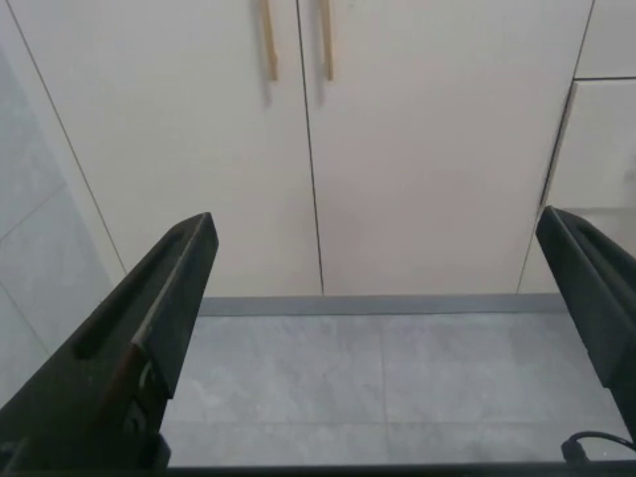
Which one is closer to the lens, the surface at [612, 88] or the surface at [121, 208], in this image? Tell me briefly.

The surface at [612, 88] is closer.

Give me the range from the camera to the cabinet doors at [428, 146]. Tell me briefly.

The cabinet doors at [428, 146] sits about 73.3 centimetres away.

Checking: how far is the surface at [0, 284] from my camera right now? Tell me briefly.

Estimated at 65.4 centimetres.

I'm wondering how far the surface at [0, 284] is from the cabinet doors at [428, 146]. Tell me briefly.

Straight line: 69.9 centimetres.

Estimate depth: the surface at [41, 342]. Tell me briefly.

The surface at [41, 342] sits about 72.9 centimetres away.

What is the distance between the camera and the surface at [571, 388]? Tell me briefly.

The camera is 84.5 centimetres from the surface at [571, 388].

